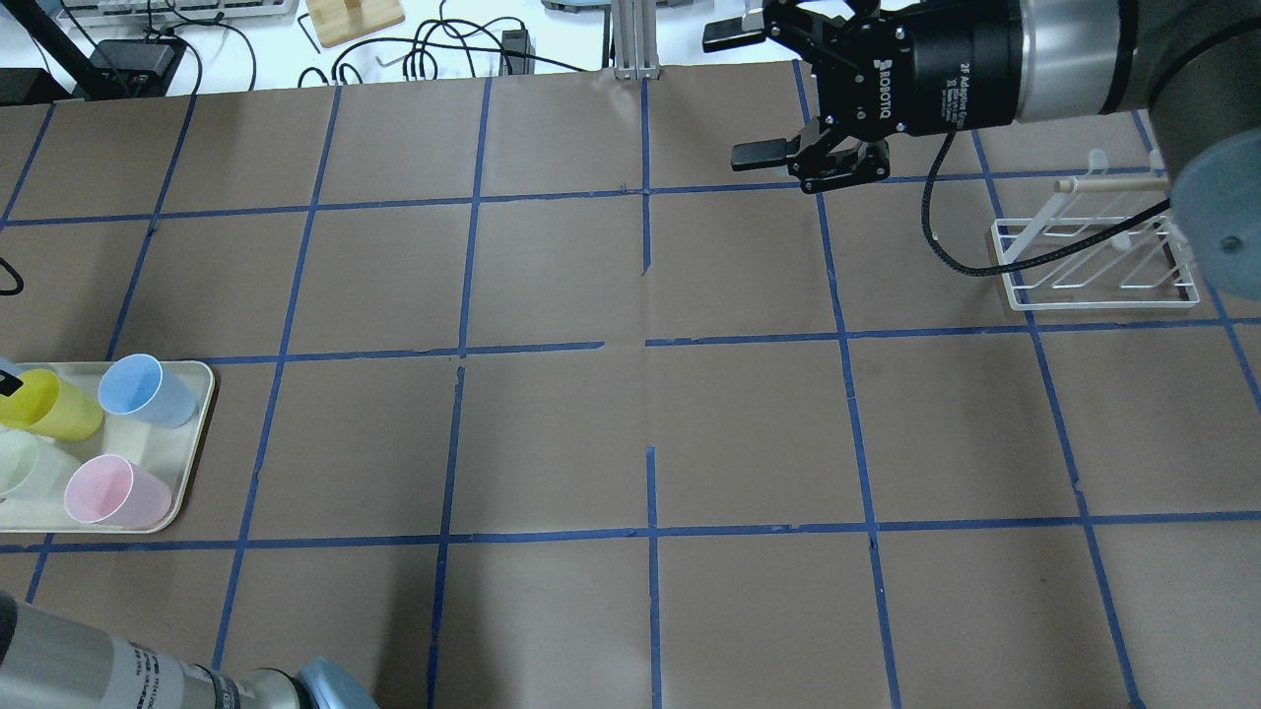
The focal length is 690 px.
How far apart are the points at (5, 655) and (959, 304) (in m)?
0.933
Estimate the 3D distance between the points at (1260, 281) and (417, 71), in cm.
117.2
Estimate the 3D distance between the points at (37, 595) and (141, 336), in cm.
33.4
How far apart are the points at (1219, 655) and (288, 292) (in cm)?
117.0
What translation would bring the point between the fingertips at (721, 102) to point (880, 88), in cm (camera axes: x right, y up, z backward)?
9.0, -0.6, 4.2
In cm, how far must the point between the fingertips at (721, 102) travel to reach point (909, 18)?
12.1
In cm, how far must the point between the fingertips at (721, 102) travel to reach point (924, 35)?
12.8
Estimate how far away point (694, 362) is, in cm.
86.8
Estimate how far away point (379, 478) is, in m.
0.832
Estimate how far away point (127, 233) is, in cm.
100.1
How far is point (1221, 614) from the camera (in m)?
0.719
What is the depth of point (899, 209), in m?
0.951
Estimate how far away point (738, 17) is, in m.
0.405
